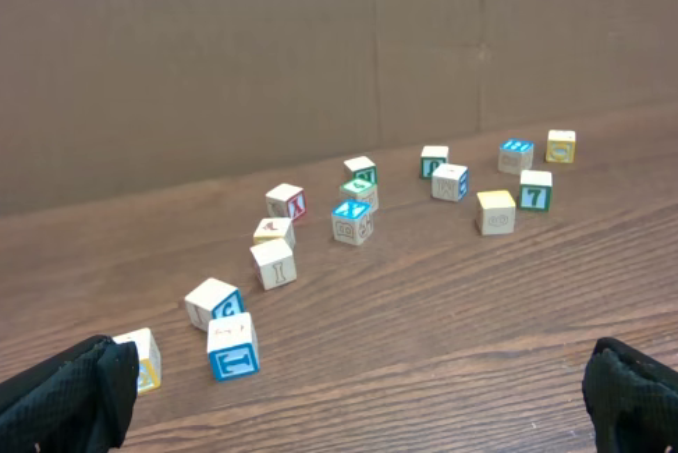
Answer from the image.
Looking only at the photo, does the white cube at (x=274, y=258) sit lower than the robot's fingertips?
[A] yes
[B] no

[B] no

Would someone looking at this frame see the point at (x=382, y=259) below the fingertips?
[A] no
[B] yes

[A] no

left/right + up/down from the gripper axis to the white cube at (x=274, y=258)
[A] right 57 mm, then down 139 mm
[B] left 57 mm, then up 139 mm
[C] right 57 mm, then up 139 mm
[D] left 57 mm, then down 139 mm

[D] left 57 mm, then down 139 mm

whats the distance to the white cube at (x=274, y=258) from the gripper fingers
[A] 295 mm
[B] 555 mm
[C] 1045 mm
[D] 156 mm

[A] 295 mm

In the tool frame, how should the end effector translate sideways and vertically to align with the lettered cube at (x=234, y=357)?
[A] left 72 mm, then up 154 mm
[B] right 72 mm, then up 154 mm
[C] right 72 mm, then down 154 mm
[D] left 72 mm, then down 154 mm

[D] left 72 mm, then down 154 mm

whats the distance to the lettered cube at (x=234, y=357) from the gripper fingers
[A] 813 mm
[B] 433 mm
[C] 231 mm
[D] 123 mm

[C] 231 mm

